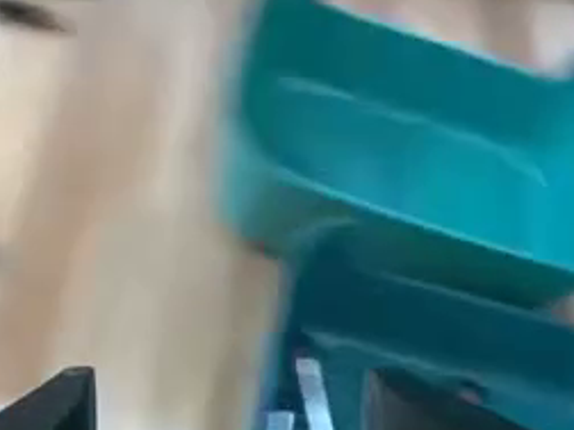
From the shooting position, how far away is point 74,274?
1.109ft

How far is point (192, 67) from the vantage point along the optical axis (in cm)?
42.5

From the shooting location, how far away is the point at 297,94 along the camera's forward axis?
43.3 centimetres

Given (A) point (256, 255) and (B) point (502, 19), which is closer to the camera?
(A) point (256, 255)

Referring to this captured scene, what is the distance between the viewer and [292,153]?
411 millimetres

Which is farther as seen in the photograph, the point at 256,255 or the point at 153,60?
the point at 153,60

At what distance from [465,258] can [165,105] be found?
0.181 metres

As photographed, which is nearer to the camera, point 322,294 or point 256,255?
point 322,294

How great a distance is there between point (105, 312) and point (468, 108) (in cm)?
24.0

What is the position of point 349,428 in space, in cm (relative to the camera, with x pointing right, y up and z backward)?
(2.7, -9.7, -33.5)

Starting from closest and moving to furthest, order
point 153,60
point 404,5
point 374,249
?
point 374,249 < point 153,60 < point 404,5

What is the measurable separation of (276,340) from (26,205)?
0.456ft

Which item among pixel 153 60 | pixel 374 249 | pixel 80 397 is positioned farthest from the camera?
pixel 153 60

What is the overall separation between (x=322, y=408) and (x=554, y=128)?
218 millimetres

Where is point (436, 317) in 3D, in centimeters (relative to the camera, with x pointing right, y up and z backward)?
(6.6, -4.7, -34.5)

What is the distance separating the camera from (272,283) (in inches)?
14.42

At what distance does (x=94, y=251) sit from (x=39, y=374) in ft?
0.220

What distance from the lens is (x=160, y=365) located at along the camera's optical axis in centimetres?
32.8

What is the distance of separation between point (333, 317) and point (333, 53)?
157mm

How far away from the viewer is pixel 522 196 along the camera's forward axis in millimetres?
441

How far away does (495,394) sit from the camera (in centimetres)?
36.7

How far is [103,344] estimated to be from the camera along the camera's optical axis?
324 mm

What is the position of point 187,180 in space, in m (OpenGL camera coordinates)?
(-0.053, 0.017, -0.384)
